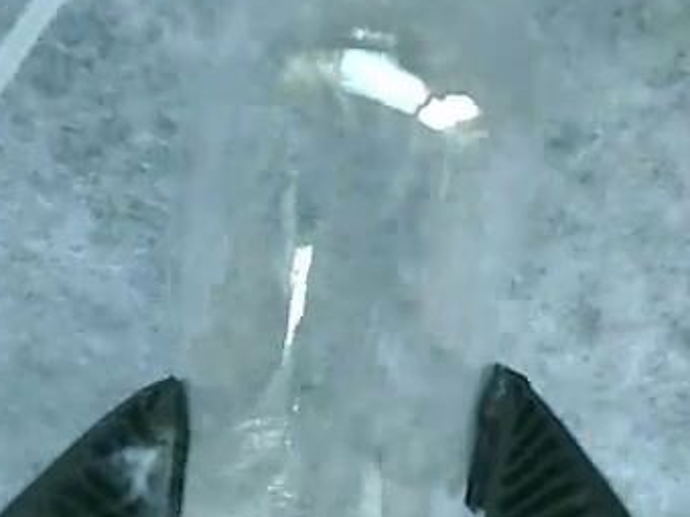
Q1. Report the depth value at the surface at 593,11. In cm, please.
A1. Its depth is about 12 centimeters.

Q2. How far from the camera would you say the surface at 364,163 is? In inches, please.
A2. Around 5 inches.

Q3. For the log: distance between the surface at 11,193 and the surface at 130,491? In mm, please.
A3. That's roughly 56 millimeters.

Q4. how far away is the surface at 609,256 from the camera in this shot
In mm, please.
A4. It's about 134 millimeters away.

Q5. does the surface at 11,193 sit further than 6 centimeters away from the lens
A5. Yes.

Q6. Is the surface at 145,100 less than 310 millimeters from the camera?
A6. Yes.

